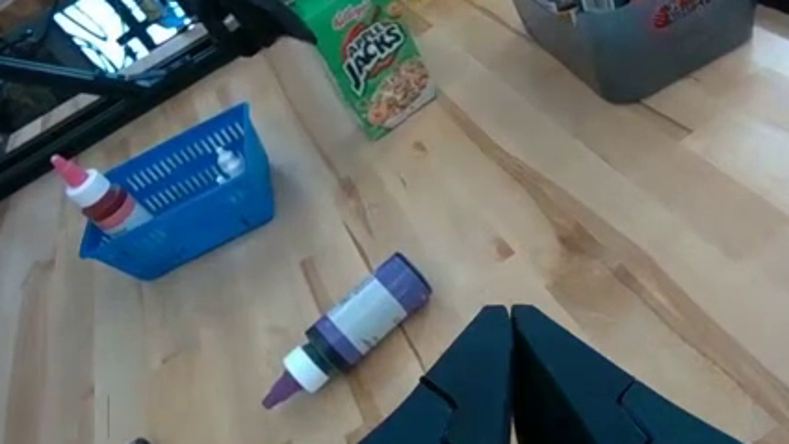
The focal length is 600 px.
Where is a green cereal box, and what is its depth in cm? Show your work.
Location: (366, 54)
Edges: (327, 69), (404, 28)
Size in the image = sqrt((404 - 327)^2 + (69 - 28)^2) = 87 px
Physical size ≈ 7.0 cm
Distance from the camera = focal length * physical size / size in the image = 600 * 7.0 / 87 = 48.3 cm
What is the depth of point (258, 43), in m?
0.468
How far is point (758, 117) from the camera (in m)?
0.388
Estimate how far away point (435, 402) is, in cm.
6.8
